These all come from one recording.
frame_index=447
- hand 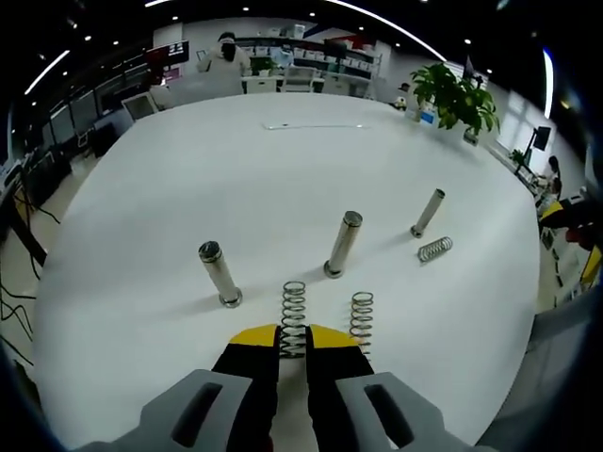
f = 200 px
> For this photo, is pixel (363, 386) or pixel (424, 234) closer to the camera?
Pixel (363, 386)
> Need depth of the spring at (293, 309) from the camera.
13 centimetres
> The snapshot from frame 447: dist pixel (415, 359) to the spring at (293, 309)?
10 centimetres
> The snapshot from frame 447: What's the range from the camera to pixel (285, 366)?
11 centimetres
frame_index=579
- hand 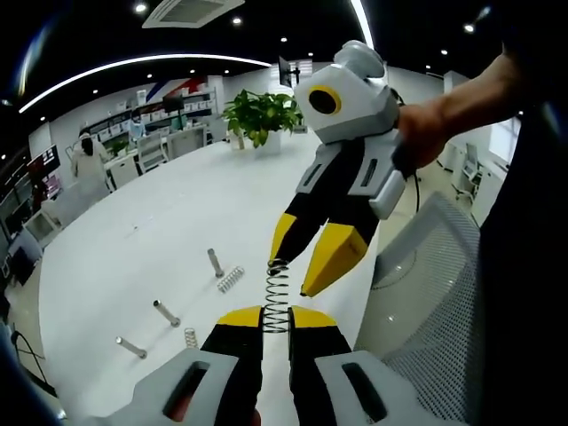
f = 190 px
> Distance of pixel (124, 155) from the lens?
223 centimetres
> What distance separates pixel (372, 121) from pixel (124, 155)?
359 centimetres
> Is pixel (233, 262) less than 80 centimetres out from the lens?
Yes
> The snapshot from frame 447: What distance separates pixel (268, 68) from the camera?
248 centimetres
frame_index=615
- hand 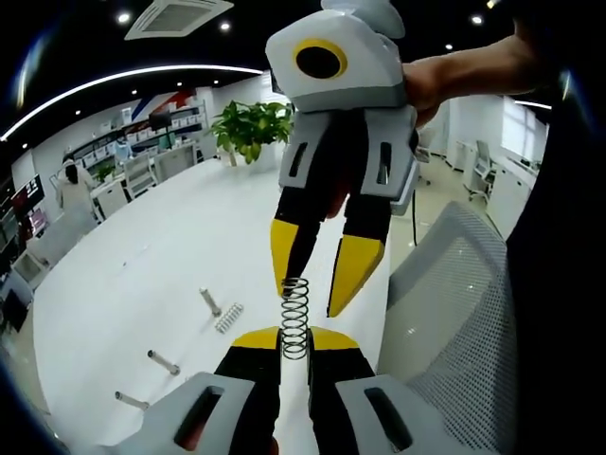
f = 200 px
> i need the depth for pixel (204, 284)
32 centimetres
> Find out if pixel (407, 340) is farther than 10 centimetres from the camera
Yes
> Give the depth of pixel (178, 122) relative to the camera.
445 centimetres
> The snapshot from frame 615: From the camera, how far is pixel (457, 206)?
20 centimetres
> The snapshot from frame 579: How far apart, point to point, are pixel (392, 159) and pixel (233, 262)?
30 centimetres
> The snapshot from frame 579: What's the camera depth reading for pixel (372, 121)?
11 centimetres
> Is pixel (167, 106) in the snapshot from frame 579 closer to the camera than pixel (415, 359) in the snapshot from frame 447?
No
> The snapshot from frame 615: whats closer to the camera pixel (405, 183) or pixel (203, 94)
Pixel (405, 183)
